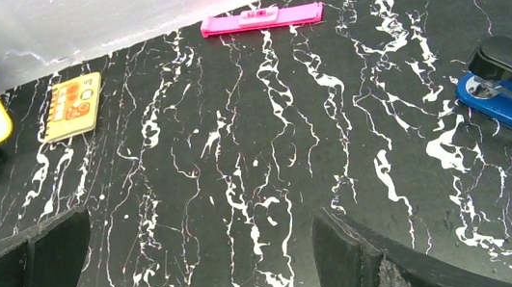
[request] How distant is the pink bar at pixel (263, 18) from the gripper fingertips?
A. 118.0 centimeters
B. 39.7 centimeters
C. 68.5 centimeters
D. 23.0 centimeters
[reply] B
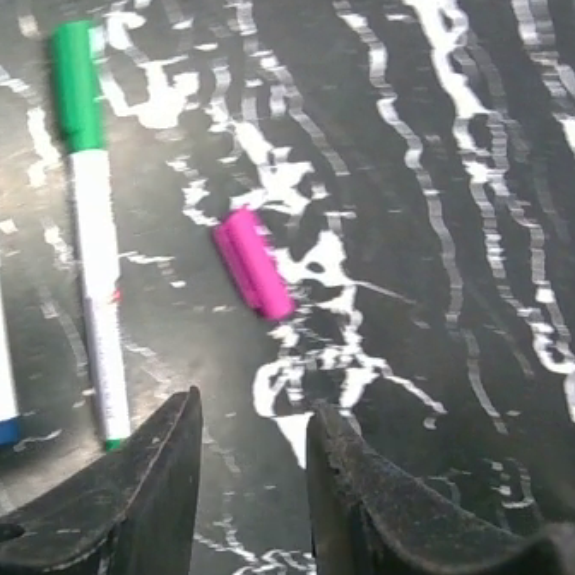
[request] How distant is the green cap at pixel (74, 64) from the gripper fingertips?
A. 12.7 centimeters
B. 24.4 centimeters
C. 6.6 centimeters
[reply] A
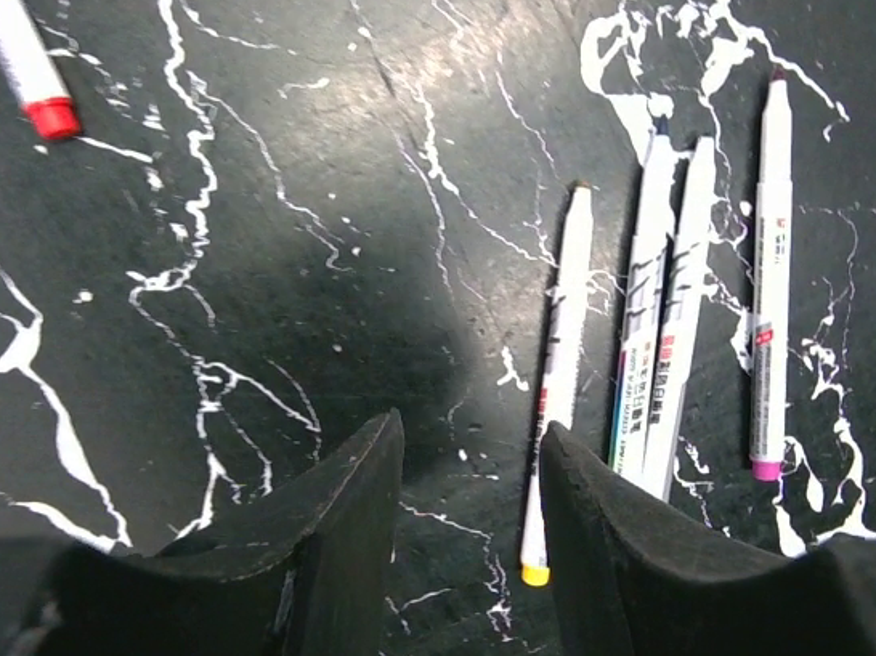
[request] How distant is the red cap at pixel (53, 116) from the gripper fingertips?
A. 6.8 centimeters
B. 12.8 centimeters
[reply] B
